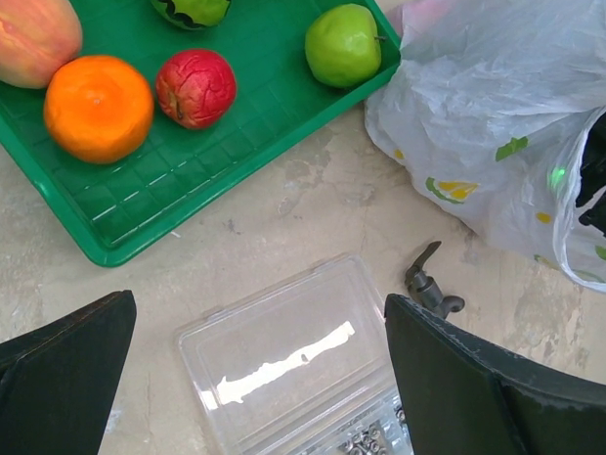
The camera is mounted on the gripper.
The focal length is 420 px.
Measured from the green tray at pixel 122,203, is the bag at pixel 516,68 up or down in the camera frame? up
Which way across the photo must the bag at pixel 516,68 be dragged so that it reaches the green tray at pixel 122,203? Answer right or left. left
Does a forward translation of 0.38 m carry the gripper's fingertips past the point level with the bag at pixel 516,68? yep
